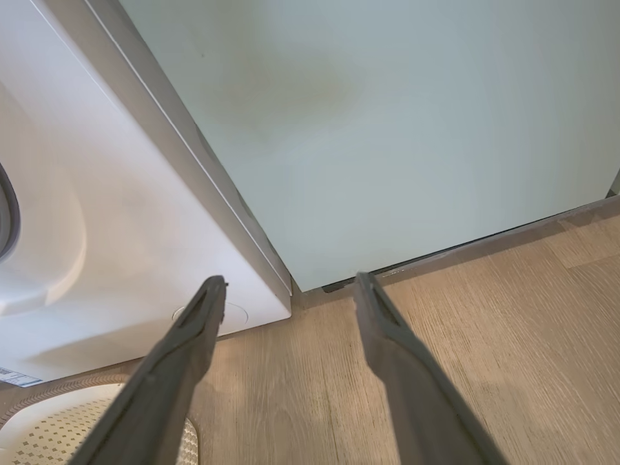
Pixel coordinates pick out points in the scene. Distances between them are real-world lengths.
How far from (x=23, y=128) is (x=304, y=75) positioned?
0.767 ft

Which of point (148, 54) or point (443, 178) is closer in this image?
point (148, 54)

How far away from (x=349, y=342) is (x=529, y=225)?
1.132 feet

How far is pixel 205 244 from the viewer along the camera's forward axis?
34.4 centimetres

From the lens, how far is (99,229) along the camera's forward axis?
0.994 feet

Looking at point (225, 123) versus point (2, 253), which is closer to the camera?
point (225, 123)

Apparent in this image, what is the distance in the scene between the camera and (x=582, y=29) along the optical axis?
0.248 metres

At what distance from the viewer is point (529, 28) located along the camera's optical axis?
0.241 meters

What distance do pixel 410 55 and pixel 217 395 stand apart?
51.9cm

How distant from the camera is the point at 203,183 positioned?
0.296m

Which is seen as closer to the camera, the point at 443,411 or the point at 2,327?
the point at 443,411

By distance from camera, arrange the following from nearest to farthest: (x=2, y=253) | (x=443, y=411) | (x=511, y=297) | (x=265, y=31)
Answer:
(x=443, y=411), (x=265, y=31), (x=2, y=253), (x=511, y=297)

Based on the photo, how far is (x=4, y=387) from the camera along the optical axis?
62.8cm

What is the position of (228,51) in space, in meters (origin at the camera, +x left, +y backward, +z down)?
(0.057, -0.214, -0.126)

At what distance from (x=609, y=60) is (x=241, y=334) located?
572 millimetres

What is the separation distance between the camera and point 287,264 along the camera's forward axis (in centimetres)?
40.1

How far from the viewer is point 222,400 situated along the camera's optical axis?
1.580ft

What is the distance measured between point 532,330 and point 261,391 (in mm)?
388

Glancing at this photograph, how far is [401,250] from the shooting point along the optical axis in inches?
16.69

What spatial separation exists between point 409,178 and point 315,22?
17.8 centimetres

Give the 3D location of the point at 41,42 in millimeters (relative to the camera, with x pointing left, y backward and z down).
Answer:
(173, -183, -123)

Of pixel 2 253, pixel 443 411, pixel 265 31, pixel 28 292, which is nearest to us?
pixel 443 411

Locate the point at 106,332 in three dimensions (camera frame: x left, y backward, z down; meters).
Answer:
(0.314, -0.457, 0.157)
